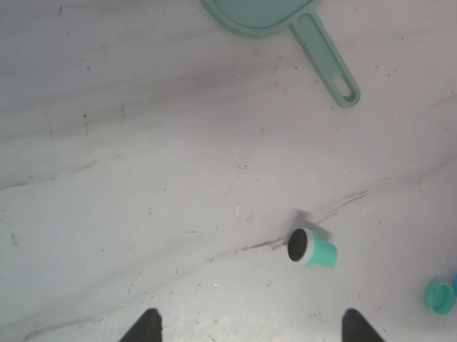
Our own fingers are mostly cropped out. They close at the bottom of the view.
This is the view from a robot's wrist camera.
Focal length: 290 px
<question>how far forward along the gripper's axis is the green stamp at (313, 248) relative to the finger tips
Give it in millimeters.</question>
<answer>97 millimeters or so.</answer>
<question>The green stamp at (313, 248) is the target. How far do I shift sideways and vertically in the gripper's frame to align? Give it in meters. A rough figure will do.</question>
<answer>It's 0.04 meters right and 0.06 meters down in the gripper's frame.</answer>
